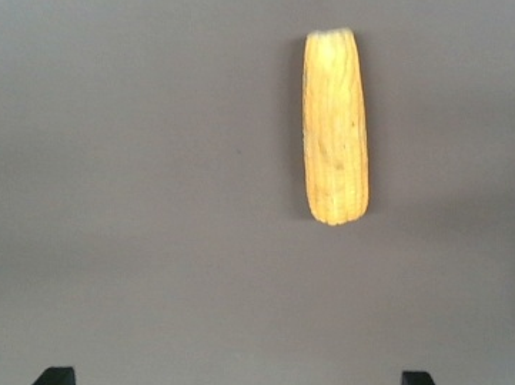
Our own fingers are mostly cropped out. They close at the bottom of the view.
The up/down move of the end effector in its own frame that lines it up with the corn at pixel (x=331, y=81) is 10.6 cm up.
The side of the gripper that the corn is on is the right.
Measured from the camera, the corn is 41.4 cm away.
